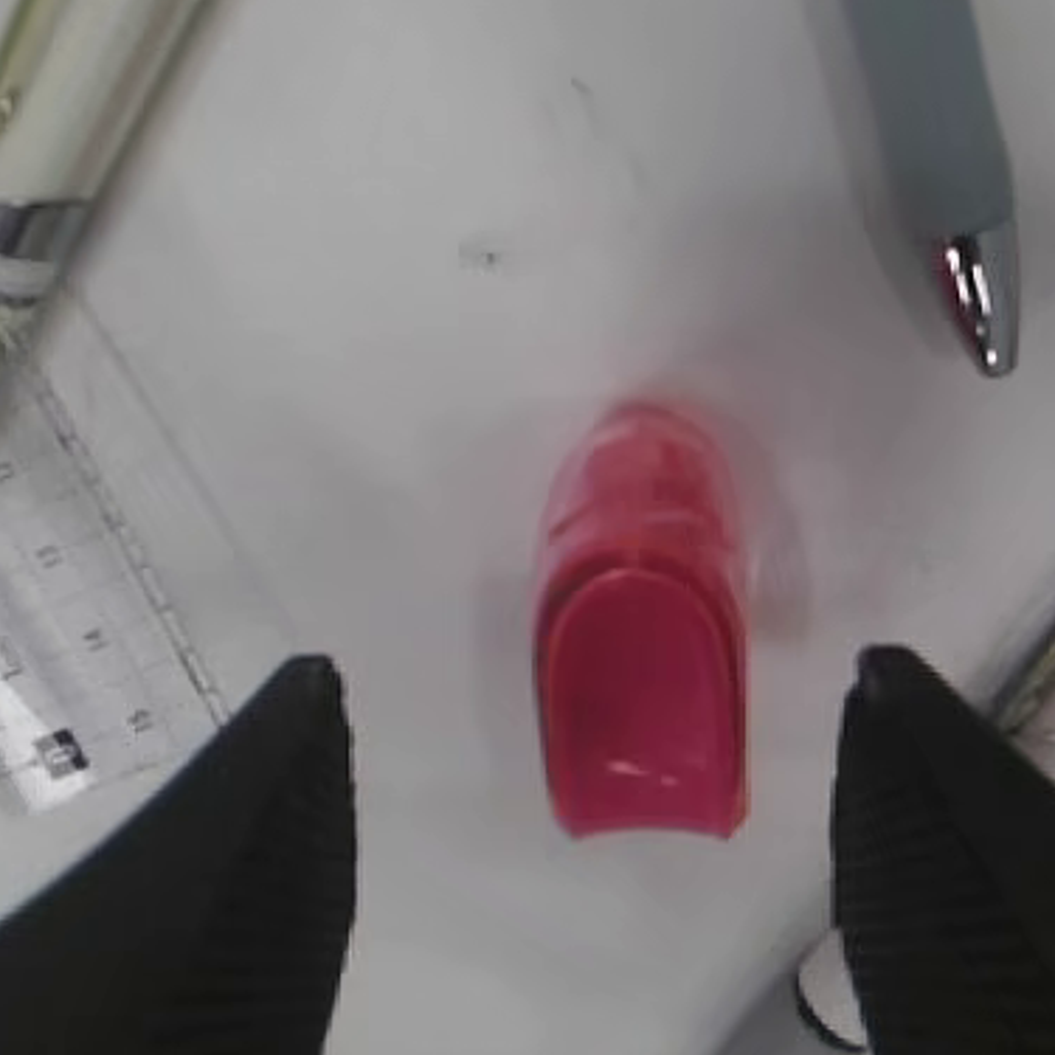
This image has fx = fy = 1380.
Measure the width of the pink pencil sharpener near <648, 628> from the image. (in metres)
0.019 metres
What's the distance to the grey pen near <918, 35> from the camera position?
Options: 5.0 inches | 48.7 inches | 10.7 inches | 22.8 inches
5.0 inches
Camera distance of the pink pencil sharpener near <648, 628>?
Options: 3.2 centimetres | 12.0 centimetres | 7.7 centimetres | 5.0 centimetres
12.0 centimetres
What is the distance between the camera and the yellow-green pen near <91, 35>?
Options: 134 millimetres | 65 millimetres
134 millimetres
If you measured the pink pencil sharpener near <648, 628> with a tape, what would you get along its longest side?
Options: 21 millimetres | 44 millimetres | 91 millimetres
44 millimetres
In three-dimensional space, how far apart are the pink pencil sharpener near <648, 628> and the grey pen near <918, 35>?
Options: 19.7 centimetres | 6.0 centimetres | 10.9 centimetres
6.0 centimetres
